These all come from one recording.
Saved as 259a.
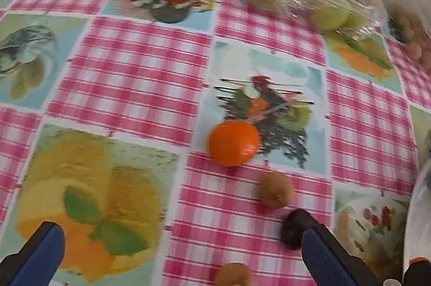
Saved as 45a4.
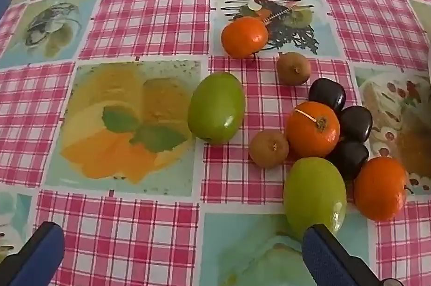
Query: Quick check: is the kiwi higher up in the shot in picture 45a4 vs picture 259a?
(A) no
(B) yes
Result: (B) yes
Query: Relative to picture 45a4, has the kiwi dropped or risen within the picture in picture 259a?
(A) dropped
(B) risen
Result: (A) dropped
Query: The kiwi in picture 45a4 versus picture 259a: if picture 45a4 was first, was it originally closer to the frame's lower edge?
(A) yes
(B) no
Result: (B) no
